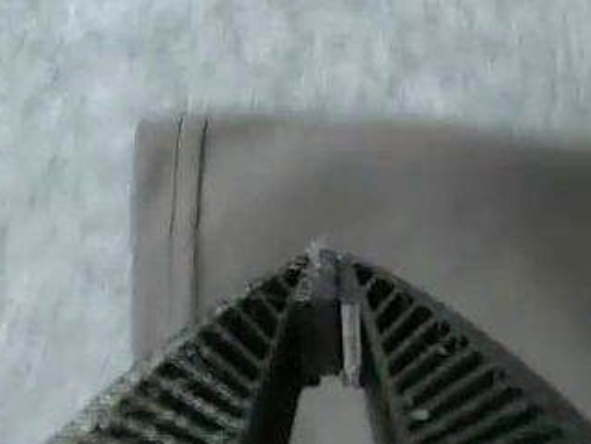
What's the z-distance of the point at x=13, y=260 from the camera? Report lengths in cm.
24.2 cm.

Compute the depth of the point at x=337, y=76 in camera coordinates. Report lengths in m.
0.235 m.

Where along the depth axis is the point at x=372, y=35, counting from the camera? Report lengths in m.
0.235 m.

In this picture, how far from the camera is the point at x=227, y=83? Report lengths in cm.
23.7 cm.

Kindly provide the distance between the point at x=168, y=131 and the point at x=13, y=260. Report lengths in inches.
2.2 in.

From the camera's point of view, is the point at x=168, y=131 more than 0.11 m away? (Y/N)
Y.

